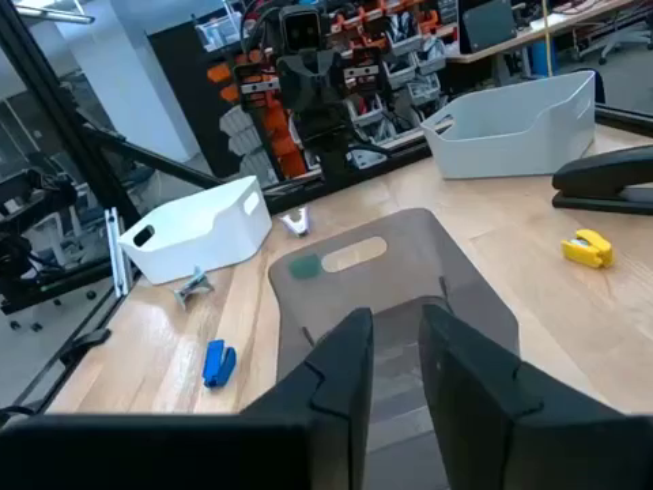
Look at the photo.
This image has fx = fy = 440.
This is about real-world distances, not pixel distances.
What's the straight distance from point column 622, row 238 over to point column 121, row 267?
Answer:
657 millimeters
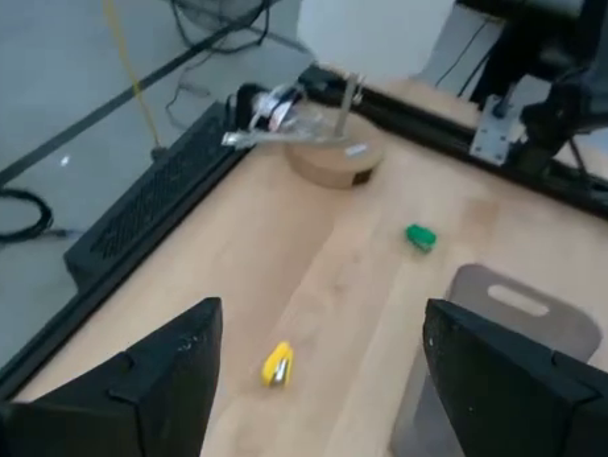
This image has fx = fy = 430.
What's the straight distance from point column 172, row 57 over to point column 94, row 283?
Answer:
2244 millimeters
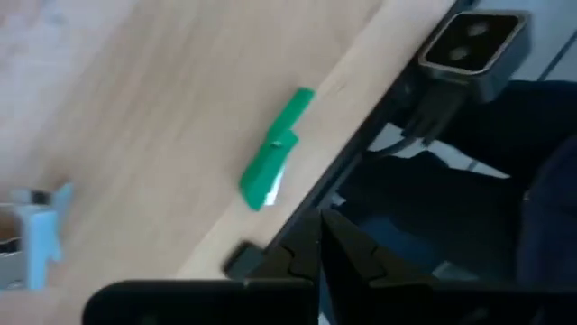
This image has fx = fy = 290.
What's the straight distance from point column 517, row 206 over to point column 473, row 41?
Answer:
308 millimeters
